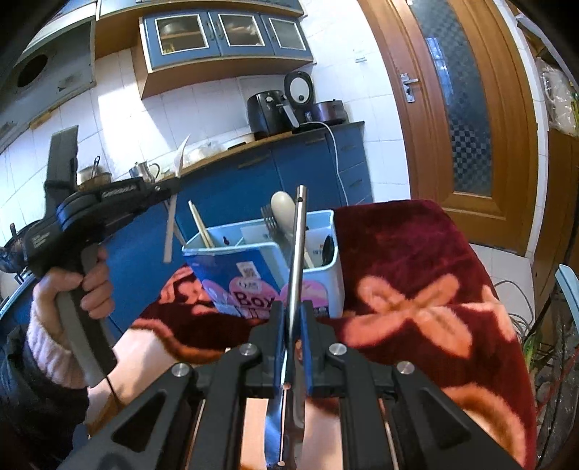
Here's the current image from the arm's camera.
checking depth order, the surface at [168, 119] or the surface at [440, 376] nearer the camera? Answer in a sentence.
It looks like the surface at [440, 376] is nearer.
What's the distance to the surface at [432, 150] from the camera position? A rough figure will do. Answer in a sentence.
It's about 98 centimeters away.
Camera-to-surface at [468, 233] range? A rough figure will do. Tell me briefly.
Around 104 centimeters.
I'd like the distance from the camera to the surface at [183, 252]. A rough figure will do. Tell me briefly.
About 26 centimeters from the camera.
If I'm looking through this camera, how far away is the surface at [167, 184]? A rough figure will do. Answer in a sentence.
I'd estimate 20 centimeters.
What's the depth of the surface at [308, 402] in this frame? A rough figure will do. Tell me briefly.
Maybe 16 centimeters.
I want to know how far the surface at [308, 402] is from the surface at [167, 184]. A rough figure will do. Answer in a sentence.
I get 25 centimeters.
